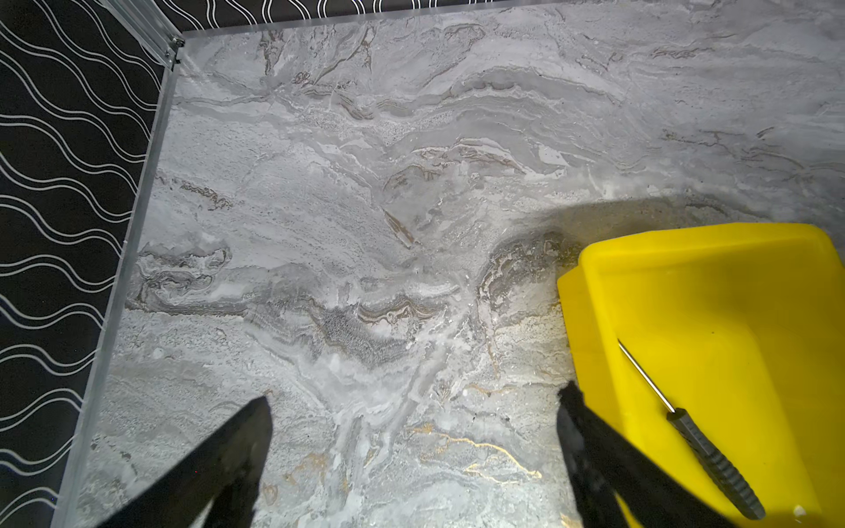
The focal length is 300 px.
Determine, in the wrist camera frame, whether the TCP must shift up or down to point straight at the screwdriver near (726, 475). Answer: down
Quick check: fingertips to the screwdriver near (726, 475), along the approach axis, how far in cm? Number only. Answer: 6.5
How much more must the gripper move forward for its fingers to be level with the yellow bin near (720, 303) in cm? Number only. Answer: 16.2
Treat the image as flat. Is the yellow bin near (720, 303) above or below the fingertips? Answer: above
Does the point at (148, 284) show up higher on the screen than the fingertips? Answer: yes
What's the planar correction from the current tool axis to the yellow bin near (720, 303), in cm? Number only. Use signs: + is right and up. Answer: [28.0, -7.4]
